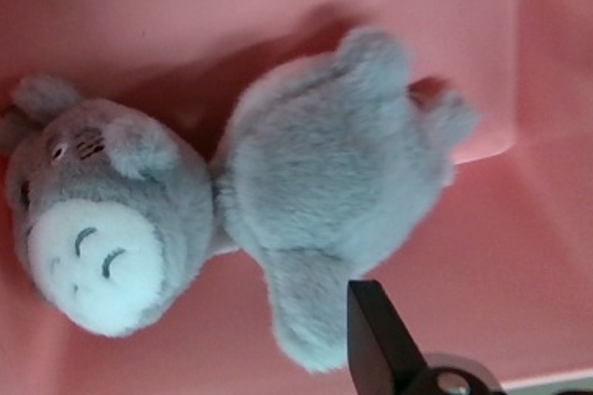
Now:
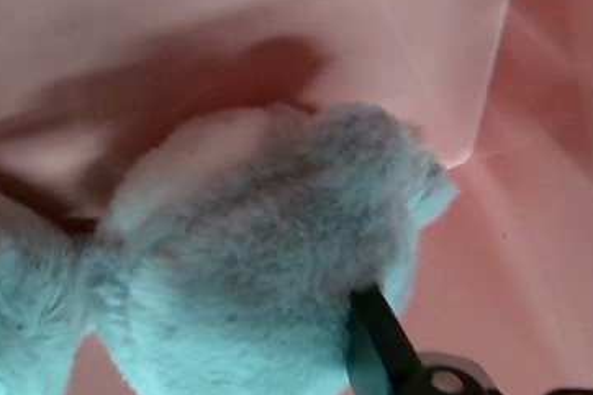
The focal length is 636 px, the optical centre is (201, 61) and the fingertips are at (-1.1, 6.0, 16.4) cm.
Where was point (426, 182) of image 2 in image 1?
[451, 109]
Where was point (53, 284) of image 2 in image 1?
[199, 188]
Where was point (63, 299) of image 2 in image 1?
[204, 200]
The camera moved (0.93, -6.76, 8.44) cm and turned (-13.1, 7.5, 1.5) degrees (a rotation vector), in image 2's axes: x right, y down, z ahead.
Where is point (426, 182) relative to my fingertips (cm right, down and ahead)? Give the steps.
Same point in image 1: (451, 109)
Lens distortion: small
Without the rotation = (451, 109) rotated by (13.1, -7.5, -1.5) degrees = (360, -42)
Parallax in y = -42 − 182 = -224 px
Pixels from centre = -42 − 61 = -103 px
Depth = (focal length × move down − pixels from centre × move ahead) ÷ parallax = (636 × (-6.76) − (-103) × 8.44) ÷ (-224) = (-4299.36 − (-869.32)) ÷ (-224) = -3430.04 ÷ (-224) = 15.3 cm
Right of the camera = (x − centre x) × depth ÷ focal length = (426 − 201) × 15.3 ÷ 636 = 5.4 cm
Down from the camera = (y − centre y) × depth ÷ focal length = (182 − 61) × 15.3 ÷ 636 = 2.9 cm
Offset = (right, down, depth) − fingertips = (5.4, 2.9, 15.3) − (-1.1, 6.0, 16.4) = (6.5, -3.1, -1.1) cm
Is that point where the fingertips would close? no
